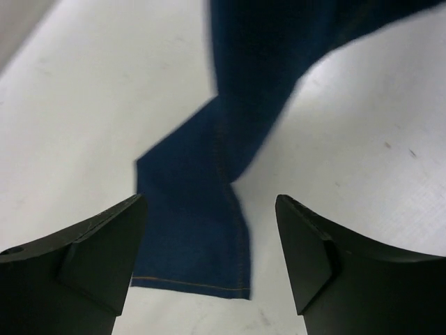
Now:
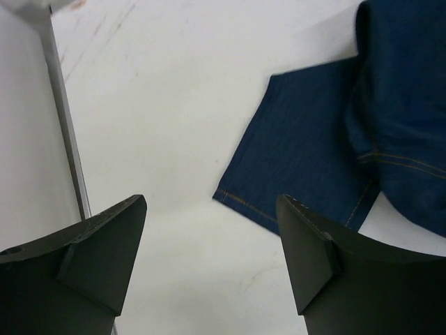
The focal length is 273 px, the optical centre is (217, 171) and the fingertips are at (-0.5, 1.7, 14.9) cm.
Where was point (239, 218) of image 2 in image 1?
[151, 292]
